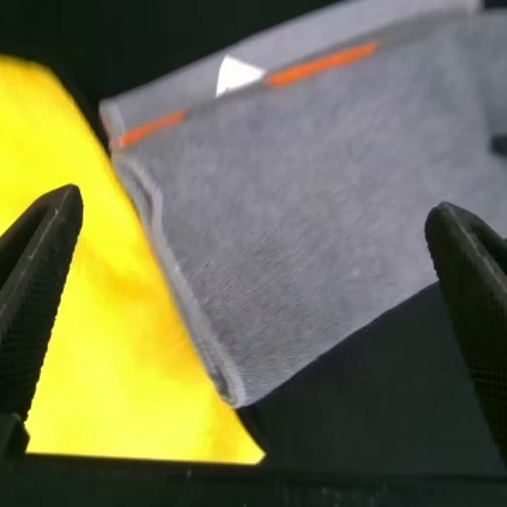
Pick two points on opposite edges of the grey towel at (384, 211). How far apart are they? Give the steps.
Physical span ~ 16.5 cm
Opposite edges: (320, 73), (420, 287)
Span in the image = sqrt((420 - 320)**2 + (287 - 73)**2) = 236 px
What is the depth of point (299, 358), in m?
0.280
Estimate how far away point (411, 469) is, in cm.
32.0
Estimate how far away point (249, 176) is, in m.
0.283
